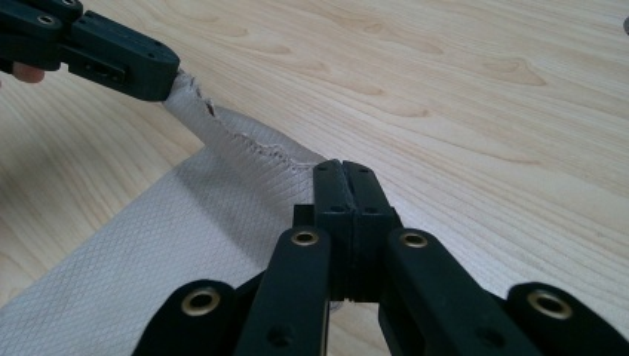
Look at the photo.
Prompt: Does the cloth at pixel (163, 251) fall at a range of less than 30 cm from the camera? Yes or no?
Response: yes

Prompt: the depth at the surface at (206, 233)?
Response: about 17.2 cm

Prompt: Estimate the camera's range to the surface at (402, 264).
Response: about 6.4 cm

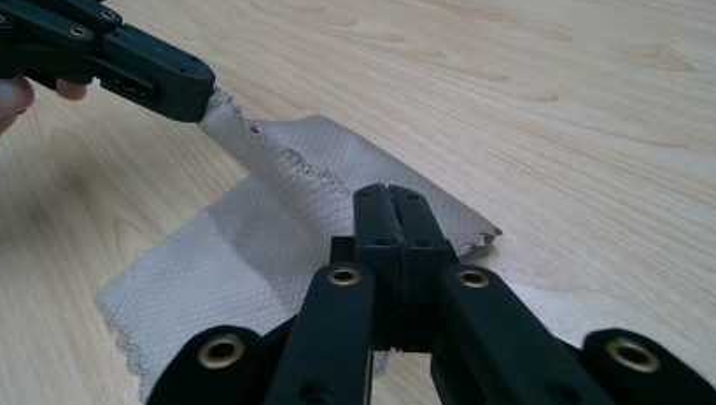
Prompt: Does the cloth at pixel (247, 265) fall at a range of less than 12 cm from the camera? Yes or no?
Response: no

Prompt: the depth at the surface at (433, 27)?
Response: about 28.4 cm

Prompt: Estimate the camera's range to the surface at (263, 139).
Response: about 15.2 cm

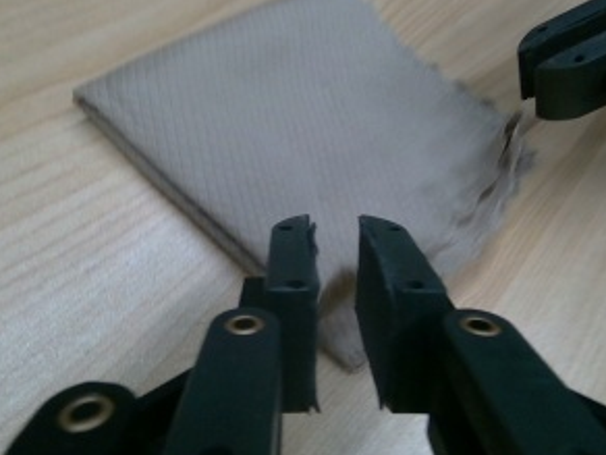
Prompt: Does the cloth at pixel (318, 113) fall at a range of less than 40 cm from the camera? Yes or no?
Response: yes

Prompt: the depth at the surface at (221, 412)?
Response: about 5.3 cm

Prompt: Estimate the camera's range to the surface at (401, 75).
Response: about 19.6 cm

